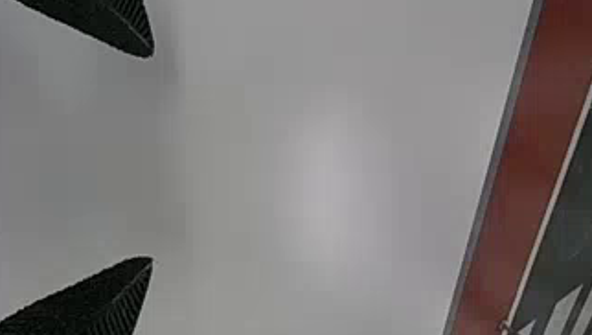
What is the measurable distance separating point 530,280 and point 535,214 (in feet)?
2.42

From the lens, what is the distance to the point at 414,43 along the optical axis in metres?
0.33

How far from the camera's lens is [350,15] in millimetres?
284

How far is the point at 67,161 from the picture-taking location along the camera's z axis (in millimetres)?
224

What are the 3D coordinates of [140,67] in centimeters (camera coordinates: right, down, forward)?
(-8.7, -5.6, 22.4)

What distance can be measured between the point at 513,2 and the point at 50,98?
402mm

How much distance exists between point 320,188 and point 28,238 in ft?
0.67

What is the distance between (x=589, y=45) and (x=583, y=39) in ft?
0.32

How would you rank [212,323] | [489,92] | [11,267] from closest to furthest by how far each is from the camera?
[11,267] < [212,323] < [489,92]

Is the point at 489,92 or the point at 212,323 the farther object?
the point at 489,92

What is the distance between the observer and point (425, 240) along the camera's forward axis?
0.46 metres

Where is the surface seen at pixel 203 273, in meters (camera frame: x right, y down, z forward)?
(-0.070, 0.080, 0.307)

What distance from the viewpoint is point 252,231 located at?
0.32 m

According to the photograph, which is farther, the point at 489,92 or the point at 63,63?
the point at 489,92

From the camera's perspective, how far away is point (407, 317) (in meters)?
0.51

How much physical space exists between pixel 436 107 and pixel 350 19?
0.14 meters

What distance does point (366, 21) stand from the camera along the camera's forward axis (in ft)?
0.96

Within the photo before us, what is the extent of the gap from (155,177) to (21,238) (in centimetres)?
7.8

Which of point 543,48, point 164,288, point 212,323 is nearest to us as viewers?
point 164,288

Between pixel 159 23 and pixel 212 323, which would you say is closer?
pixel 159 23

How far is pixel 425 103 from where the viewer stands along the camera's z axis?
367 mm

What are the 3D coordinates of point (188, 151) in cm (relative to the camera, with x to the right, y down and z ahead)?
(-6.9, -1.0, 26.0)

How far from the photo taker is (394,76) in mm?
331
